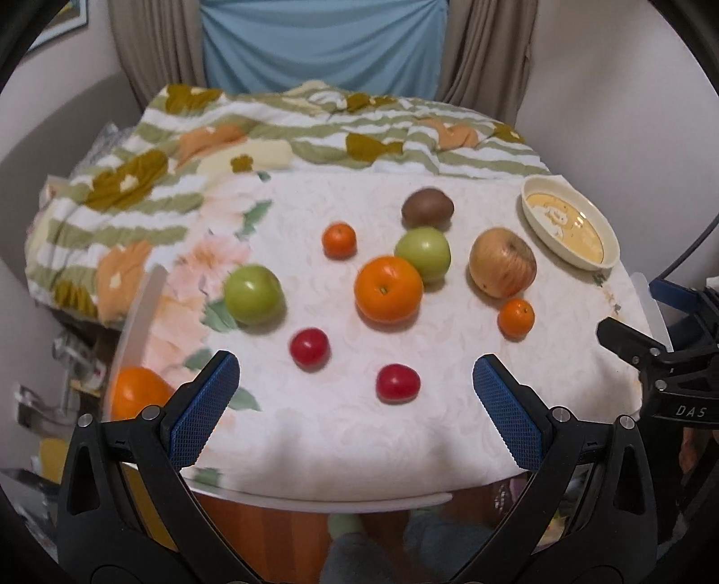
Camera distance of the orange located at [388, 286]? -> 8.5 in.
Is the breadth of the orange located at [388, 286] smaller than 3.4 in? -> Yes.
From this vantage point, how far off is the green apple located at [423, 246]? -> 9.5 in.
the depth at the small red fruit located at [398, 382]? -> 7.5 in.
